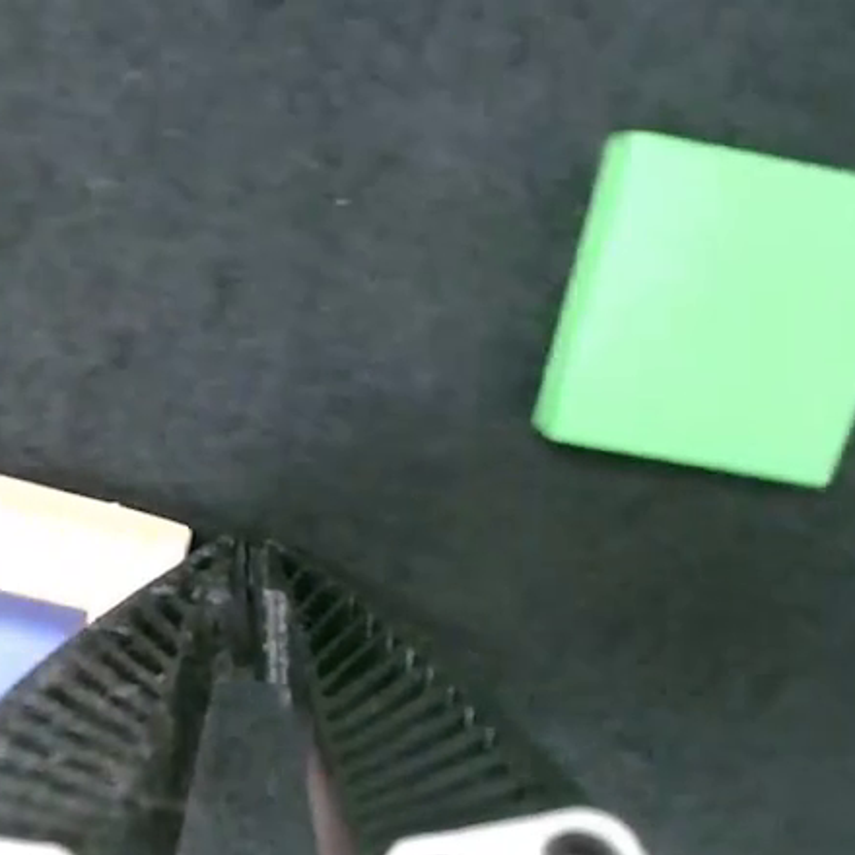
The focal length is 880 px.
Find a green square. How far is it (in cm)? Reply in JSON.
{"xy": [721, 313], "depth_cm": 10.2}
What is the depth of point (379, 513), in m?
0.120
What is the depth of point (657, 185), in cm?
9.8
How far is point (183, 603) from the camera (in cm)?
11.2
